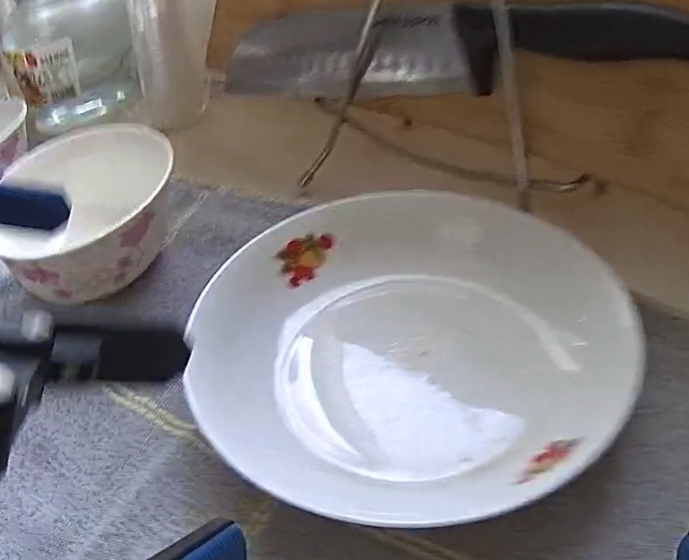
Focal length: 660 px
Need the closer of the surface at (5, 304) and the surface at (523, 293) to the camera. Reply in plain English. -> Between the surface at (5, 304) and the surface at (523, 293), the one that comes first in depth is the surface at (523, 293).
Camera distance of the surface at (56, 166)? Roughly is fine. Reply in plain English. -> The depth at the surface at (56, 166) is 36 centimetres.
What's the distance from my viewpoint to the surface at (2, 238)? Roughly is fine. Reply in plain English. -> Looking through the camera, the surface at (2, 238) is about 31 centimetres away.
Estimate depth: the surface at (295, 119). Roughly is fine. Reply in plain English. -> The estimated depth of the surface at (295, 119) from the camera is 47 centimetres.
